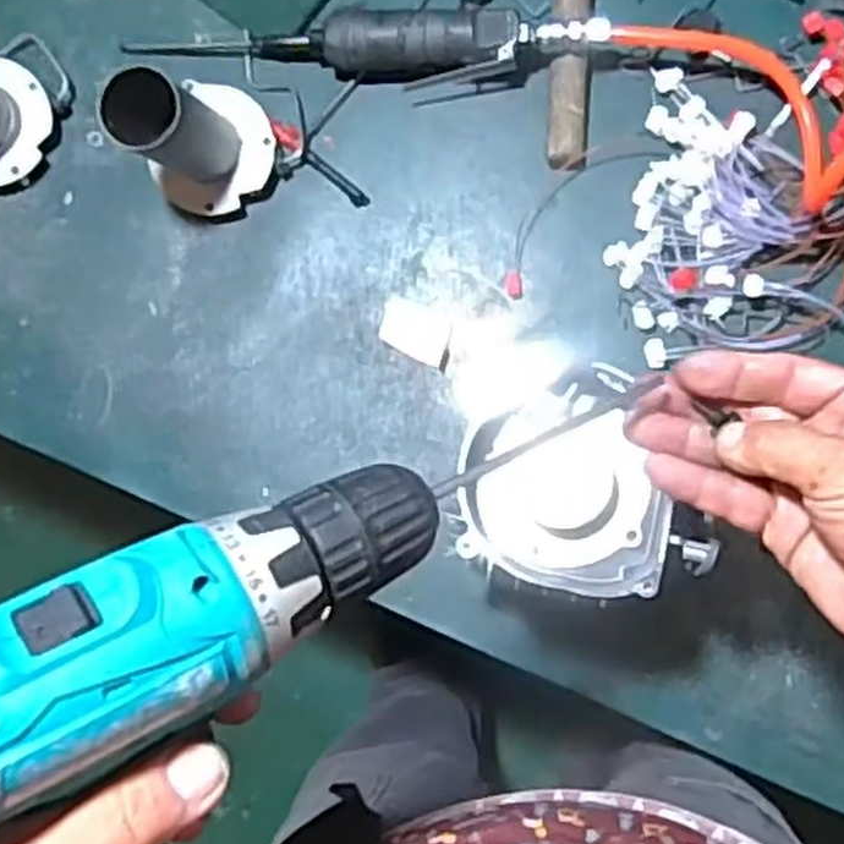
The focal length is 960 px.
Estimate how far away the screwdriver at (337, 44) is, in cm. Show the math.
Edges: (123, 50), (610, 38)
Actual span across the line of sight ≈ 35.9 cm
Span in pixels = √((610 − 123)² + (50 − 38)²) = 487 px
Distance = focal length × actual span / span in pixels = 960 × 35.9 / 487 = 70.8 cm
